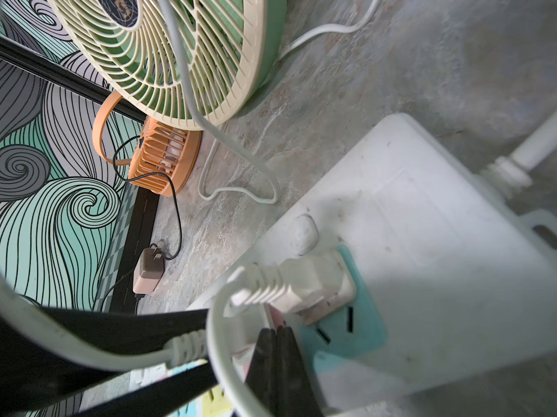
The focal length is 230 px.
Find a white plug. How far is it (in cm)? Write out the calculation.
Position in the image: (306, 287)
Endpoints: (233, 302), (353, 280)
Size in the image = sqrt((353 - 233)^2 + (302 - 280)^2) = 122 px
Actual size: about 4.7 cm
Distance from the camera = focal length * actual size / size in the image = 230 * 4.7 / 122 = 8.9 cm
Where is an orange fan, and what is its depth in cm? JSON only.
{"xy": [167, 149], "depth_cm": 34.3}
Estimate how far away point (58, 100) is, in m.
0.56
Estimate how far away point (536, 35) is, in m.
0.09
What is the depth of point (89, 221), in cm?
57.5
